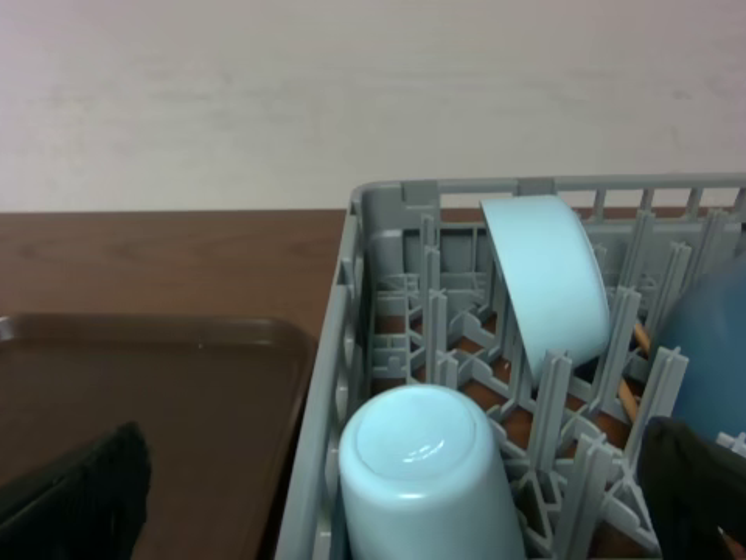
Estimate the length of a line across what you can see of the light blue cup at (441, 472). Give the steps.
Actual size ≈ 5.6 cm
Edge pixels: (341, 472), (504, 472)
Apparent size = 504 − 341 = 163 px
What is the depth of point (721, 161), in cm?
56.2
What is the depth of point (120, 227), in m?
0.598
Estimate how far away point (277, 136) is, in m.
0.581
